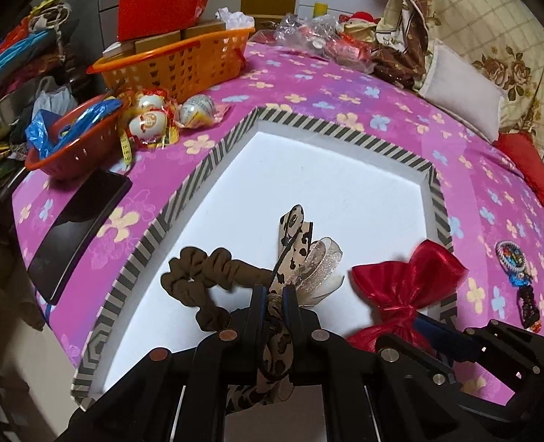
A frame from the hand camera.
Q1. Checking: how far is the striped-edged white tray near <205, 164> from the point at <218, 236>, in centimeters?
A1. Looks like 6.3 centimeters.

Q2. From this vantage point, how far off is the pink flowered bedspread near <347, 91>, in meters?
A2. About 0.415 meters.

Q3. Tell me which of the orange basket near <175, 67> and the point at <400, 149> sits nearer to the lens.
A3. I'd say the point at <400, 149>.

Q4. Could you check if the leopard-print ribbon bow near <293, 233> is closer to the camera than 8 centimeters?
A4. No

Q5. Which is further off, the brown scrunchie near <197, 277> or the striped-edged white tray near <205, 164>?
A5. the striped-edged white tray

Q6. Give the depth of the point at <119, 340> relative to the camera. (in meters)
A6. 0.117 meters or so.

